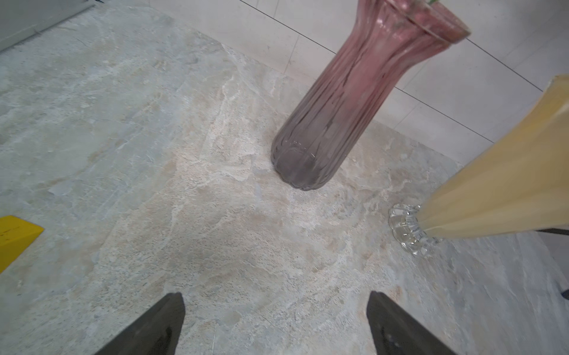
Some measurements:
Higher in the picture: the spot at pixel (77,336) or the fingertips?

the fingertips

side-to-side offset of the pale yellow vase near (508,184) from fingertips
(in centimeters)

right by 23.9cm

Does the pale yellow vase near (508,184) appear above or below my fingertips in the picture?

above

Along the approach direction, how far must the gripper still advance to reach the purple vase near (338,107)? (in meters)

~0.156m

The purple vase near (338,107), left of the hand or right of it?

right

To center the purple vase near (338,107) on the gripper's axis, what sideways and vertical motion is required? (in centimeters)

right by 6.4cm, then up by 6.1cm

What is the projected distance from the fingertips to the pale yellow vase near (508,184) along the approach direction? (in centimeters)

~12.1cm

